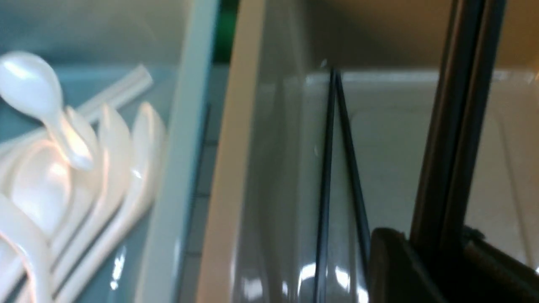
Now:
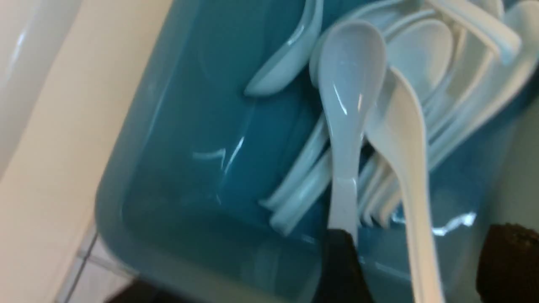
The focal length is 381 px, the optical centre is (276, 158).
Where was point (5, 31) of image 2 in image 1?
out of view
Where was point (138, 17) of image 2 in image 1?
out of view
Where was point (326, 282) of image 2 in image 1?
on the gripper
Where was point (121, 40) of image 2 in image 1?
out of view
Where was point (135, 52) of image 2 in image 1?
out of view
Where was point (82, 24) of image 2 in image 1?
out of view
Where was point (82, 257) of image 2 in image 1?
out of view
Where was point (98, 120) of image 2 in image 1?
out of view
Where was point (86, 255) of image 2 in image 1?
out of view
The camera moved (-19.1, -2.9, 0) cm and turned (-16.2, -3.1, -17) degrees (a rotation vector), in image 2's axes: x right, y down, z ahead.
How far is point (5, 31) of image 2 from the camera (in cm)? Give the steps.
Same point in image 1: out of view, so can't triangulate
Depth by eye ≈ 24.6 cm
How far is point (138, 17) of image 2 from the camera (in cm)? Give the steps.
Same point in image 1: out of view, so can't triangulate
Depth by eye ≈ 24.5 cm
